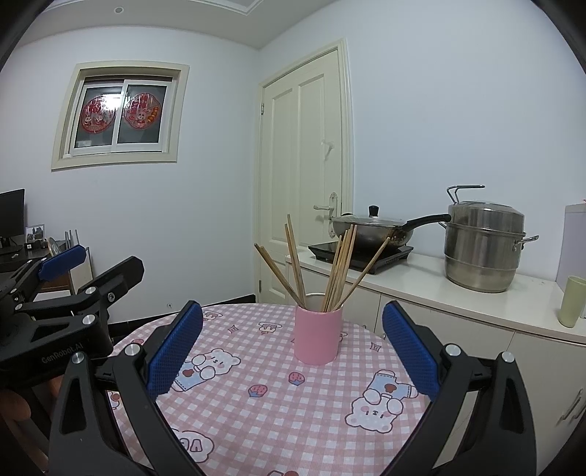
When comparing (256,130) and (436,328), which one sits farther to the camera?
(256,130)

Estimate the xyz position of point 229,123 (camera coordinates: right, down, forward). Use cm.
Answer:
(-51.4, -95.6, 164.8)

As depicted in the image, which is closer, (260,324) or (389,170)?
(260,324)

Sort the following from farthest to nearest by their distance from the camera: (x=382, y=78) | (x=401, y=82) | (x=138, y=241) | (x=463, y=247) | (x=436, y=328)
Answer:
(x=138, y=241)
(x=382, y=78)
(x=401, y=82)
(x=463, y=247)
(x=436, y=328)

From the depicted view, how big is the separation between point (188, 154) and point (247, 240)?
2.865 feet

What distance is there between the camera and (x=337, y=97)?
3.707 feet

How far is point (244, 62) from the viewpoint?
1603 mm

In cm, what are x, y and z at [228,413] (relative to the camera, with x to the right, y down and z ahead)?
(-8.6, 23.7, 23.0)

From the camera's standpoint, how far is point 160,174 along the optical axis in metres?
1.390

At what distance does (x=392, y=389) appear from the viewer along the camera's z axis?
0.879ft

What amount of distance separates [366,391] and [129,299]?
170.0 cm

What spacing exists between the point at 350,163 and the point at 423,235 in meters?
0.535

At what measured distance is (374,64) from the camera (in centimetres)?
90.6

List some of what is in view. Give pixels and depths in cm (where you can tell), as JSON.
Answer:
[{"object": "white counter", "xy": [458, 293], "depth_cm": 45.9}, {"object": "steel steamer pot", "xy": [483, 245], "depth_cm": 42.9}, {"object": "pale green cup", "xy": [571, 306]}]

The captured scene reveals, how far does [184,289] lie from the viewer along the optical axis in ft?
5.299

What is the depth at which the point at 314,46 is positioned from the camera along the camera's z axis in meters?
1.185

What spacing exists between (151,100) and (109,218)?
96.0 centimetres

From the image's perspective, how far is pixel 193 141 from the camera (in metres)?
1.501
